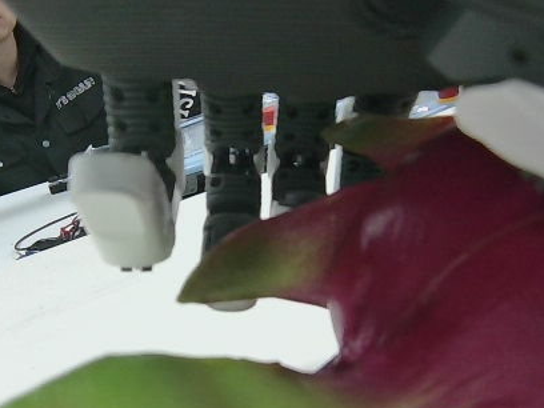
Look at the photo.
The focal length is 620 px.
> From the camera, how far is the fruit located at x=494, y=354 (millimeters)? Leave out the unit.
104
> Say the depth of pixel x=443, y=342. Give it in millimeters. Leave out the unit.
106
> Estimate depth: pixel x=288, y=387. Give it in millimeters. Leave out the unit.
101
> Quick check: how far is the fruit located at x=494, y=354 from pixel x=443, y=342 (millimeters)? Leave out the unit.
8
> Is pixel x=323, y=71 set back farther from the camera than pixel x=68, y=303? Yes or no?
no
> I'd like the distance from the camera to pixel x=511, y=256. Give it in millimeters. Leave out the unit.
106
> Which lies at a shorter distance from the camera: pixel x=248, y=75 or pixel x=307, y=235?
pixel x=248, y=75
